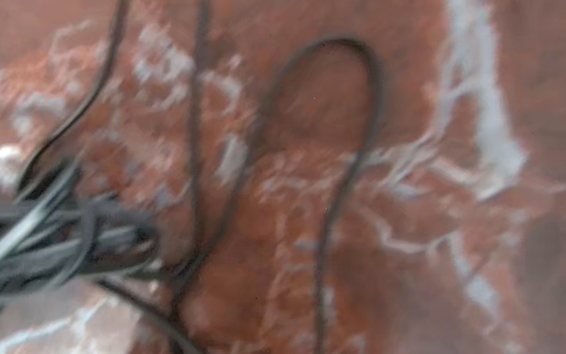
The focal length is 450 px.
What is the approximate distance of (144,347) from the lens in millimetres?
100

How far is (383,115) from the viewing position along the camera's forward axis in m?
0.092

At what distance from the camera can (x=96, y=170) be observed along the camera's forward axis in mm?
93

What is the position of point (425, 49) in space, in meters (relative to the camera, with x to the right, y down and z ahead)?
(0.026, -0.023, 0.090)

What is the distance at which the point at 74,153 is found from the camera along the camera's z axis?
0.092m

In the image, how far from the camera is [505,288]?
0.098 meters

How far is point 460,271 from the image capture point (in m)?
0.097

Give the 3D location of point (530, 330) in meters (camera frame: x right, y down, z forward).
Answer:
(0.046, 0.027, 0.100)

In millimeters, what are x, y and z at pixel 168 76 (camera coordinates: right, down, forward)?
(-24, -19, 89)

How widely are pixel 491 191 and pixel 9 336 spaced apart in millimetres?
107

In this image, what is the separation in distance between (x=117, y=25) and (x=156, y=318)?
59mm

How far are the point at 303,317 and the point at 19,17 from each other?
84 millimetres

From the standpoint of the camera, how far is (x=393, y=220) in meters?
0.095

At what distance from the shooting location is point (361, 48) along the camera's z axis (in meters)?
0.089

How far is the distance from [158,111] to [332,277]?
0.156ft

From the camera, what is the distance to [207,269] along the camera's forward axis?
97 mm

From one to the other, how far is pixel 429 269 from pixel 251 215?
3.6 cm

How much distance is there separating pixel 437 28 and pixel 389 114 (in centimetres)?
1.7
